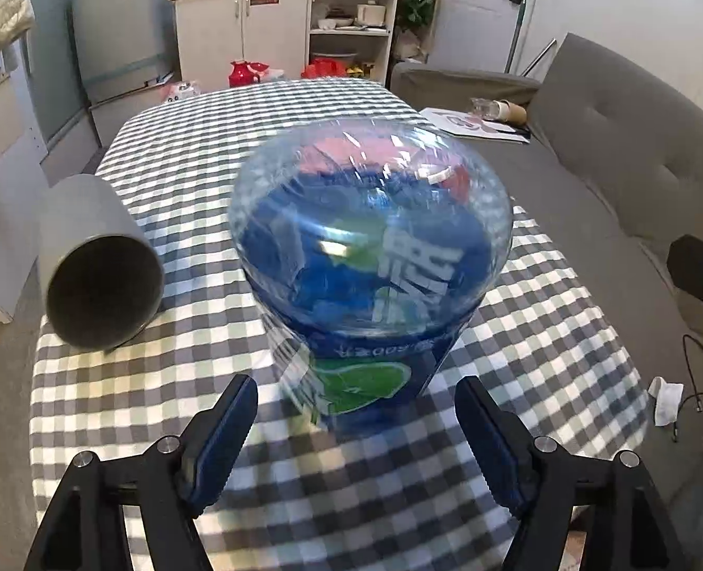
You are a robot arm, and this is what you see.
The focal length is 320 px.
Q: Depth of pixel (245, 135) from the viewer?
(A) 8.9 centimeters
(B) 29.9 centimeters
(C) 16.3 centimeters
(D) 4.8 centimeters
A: B
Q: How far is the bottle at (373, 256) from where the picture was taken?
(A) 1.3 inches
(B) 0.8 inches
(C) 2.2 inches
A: C
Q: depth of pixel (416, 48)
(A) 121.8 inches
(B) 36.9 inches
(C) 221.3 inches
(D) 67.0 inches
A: D
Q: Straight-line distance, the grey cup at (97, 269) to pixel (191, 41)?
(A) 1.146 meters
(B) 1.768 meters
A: B
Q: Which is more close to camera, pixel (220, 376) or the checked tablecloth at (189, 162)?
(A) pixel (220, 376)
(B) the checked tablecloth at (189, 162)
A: A
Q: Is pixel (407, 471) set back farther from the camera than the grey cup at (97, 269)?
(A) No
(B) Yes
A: A
